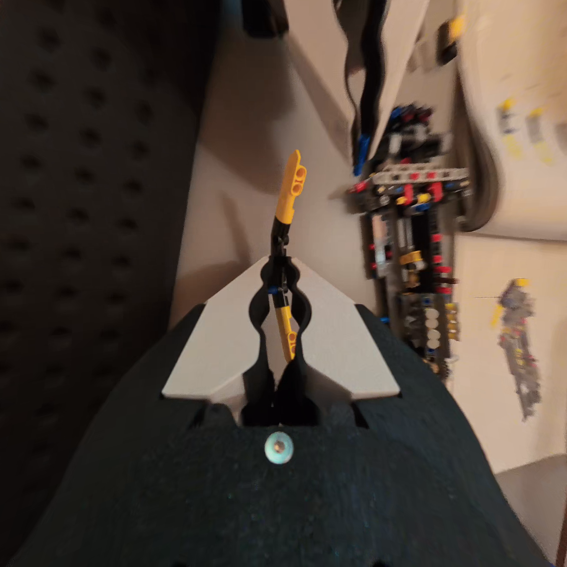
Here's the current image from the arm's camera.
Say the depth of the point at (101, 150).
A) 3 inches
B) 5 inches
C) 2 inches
B) 5 inches
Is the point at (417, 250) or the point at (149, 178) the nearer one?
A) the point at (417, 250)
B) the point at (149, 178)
B) the point at (149, 178)
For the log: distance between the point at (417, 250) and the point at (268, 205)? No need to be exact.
5 inches
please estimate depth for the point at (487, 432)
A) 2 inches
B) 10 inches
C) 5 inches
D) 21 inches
B) 10 inches
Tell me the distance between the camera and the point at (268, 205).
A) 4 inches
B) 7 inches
B) 7 inches
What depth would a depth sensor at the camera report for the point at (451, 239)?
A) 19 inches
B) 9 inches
B) 9 inches
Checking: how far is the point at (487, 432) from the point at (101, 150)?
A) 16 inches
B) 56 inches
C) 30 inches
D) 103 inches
A) 16 inches
